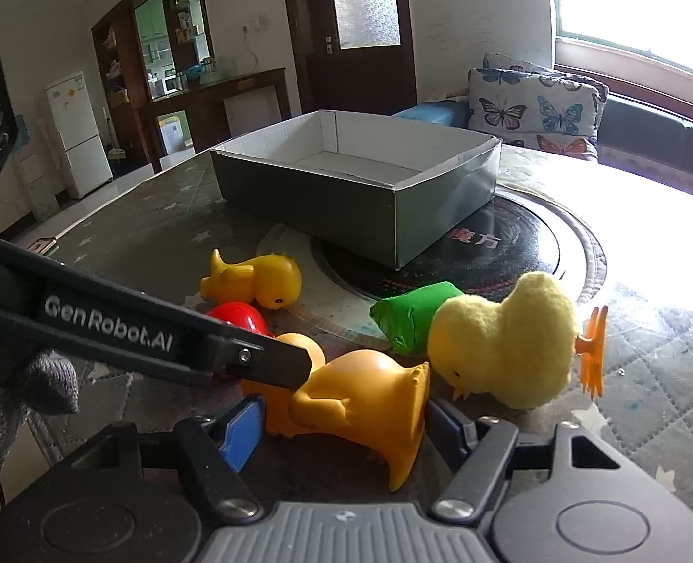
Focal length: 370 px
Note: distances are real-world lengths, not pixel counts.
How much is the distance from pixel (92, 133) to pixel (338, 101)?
290 centimetres
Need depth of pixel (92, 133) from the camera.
316 centimetres
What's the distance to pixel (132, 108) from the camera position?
344 centimetres
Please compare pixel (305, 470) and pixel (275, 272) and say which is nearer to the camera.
pixel (305, 470)
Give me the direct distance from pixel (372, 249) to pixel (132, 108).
451 centimetres
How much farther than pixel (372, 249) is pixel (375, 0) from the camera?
169 centimetres
